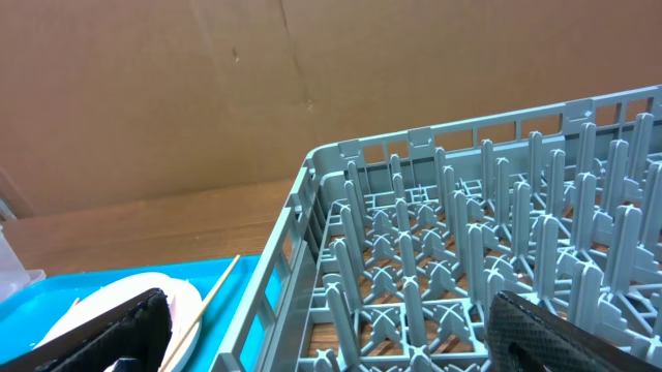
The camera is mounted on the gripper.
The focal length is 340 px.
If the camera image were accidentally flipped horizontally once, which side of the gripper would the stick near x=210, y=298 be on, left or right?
Right.

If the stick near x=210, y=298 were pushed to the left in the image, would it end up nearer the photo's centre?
No.

